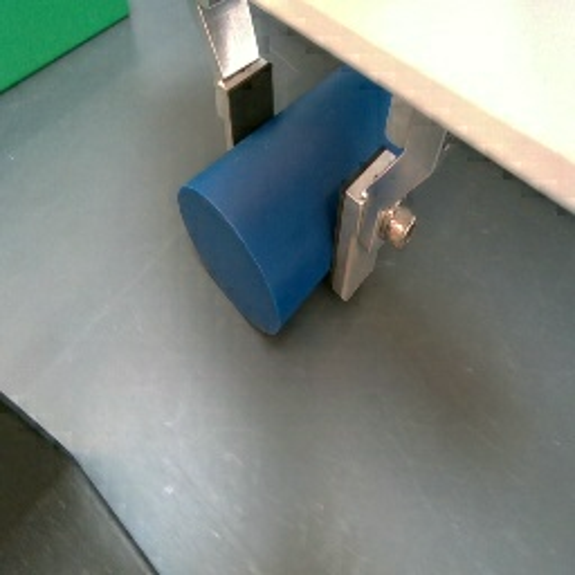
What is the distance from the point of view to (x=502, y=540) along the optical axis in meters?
0.11

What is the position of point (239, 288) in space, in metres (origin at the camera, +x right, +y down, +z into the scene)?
(-0.015, 0.000, 0.123)

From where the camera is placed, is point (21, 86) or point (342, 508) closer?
point (342, 508)

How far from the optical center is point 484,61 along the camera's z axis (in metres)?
0.06

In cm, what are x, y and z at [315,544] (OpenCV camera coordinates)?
(1.0, 5.7, 10.3)

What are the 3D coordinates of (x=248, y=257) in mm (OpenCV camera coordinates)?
(-10, -7, 106)

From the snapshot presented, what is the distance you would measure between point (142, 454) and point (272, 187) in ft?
0.25

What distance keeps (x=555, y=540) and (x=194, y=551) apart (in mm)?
111

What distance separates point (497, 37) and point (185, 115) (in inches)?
6.27

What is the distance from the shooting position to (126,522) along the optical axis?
0.336ft

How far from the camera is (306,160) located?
118 mm

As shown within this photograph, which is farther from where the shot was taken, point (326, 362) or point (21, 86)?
point (21, 86)

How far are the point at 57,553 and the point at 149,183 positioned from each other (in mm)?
113

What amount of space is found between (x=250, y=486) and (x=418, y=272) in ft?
0.31

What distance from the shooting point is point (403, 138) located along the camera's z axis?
9.6 centimetres

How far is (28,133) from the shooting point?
17.0 centimetres

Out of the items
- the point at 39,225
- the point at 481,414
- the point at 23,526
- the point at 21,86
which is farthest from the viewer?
the point at 21,86

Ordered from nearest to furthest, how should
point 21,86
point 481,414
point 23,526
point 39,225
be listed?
point 23,526 → point 481,414 → point 39,225 → point 21,86

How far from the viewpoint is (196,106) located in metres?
0.19

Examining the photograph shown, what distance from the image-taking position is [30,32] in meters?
0.18

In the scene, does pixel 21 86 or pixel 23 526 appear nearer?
pixel 23 526

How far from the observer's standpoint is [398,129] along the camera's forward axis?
9.6 centimetres

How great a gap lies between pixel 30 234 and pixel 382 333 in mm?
147
